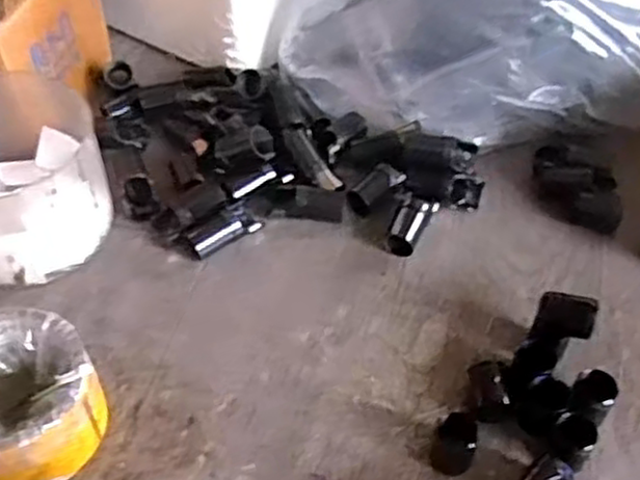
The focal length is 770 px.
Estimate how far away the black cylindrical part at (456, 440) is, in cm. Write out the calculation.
Edge pixels: (453, 411), (453, 477)
Physical size ≈ 3.4 cm
Apparent size = 477 - 411 = 66 px
Distance = focal length * physical size / apparent size = 770 * 3.4 / 66 = 39.7 cm
